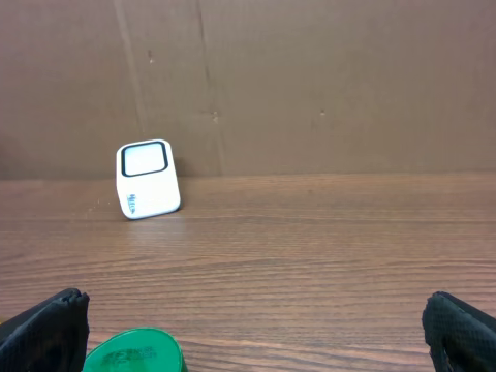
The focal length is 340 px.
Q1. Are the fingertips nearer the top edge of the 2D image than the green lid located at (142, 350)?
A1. yes

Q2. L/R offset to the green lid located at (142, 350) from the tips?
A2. left by 7.7 cm

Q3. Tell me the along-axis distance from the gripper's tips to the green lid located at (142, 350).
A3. 7.3 cm

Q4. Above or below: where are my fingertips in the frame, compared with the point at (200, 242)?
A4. below

